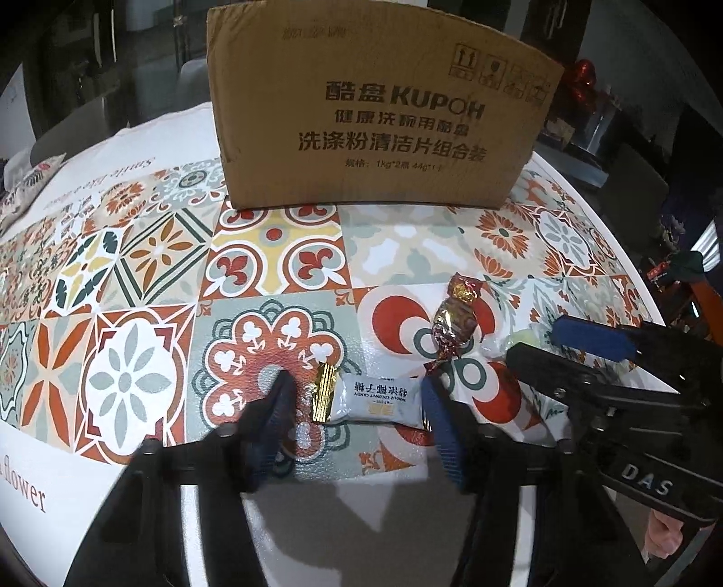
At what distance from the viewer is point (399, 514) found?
3.77 inches

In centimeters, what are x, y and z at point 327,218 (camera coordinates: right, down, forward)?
(-2.2, -6.3, 19.0)

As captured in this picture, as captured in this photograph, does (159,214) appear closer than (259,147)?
No

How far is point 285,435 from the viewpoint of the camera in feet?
0.36

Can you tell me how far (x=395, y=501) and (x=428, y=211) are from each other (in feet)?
0.65

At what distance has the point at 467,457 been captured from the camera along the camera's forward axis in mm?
68

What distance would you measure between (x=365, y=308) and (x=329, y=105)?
12.1 centimetres

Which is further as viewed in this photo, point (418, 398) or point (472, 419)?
point (418, 398)

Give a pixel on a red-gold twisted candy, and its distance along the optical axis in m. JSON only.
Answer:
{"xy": [454, 319], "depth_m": 0.134}

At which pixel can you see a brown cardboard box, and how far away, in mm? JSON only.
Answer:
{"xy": [375, 109], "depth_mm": 134}

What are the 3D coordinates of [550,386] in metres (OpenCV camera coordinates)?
(0.082, 0.034, 0.094)

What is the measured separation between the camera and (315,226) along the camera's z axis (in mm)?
184

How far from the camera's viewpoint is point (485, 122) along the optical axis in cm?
14.4

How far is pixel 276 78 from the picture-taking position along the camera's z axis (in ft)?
0.35

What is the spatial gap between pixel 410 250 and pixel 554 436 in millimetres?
150

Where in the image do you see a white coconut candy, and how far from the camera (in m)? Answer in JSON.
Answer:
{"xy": [371, 400], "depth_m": 0.113}

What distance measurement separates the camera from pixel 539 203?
0.25 m

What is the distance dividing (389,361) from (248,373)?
0.228ft

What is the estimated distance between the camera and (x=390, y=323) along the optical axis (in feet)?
0.48

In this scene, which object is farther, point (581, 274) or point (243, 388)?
point (581, 274)
